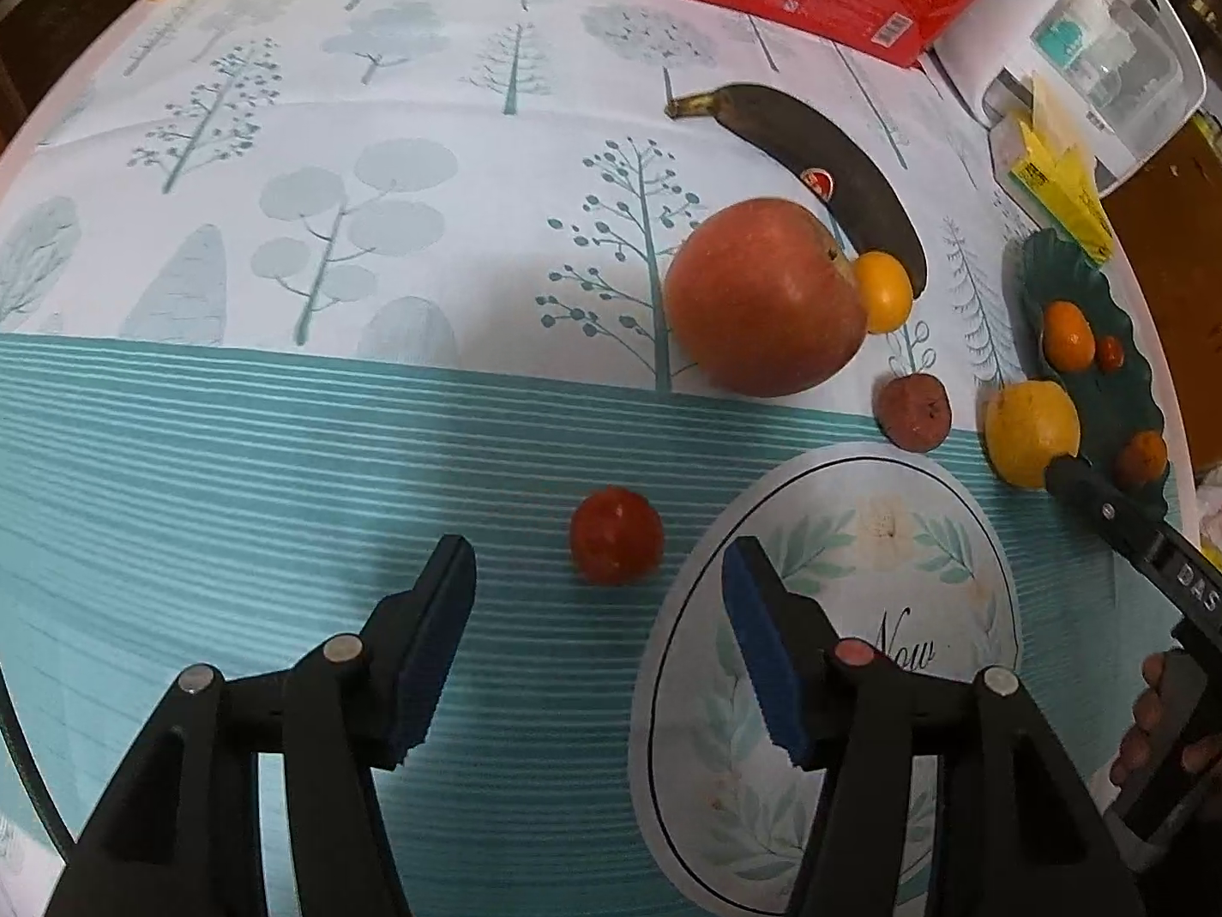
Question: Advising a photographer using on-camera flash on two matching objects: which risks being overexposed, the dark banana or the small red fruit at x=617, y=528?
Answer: The small red fruit

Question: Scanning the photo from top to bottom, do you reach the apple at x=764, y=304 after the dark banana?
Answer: Yes

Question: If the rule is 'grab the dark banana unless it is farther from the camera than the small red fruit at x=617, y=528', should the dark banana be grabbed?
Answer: No

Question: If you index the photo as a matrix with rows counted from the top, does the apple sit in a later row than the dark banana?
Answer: Yes

